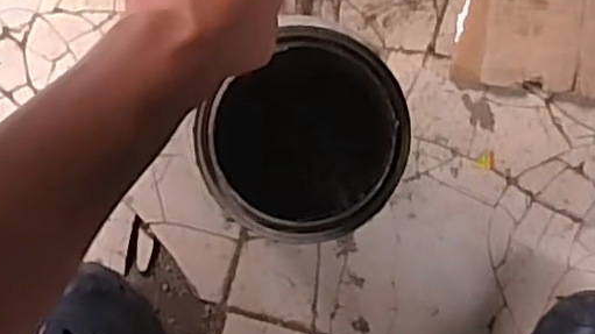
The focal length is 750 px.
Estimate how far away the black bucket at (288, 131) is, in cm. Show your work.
Endpoints: (382, 59), (228, 218)
Actual span ≈ 17.7 cm
Span in the image = √((382 − 228)² + (218 − 59)²) = 221 px
Distance = focal length × actual span ÷ span in the image = 750 × 17.7 ÷ 221 = 60.1 cm
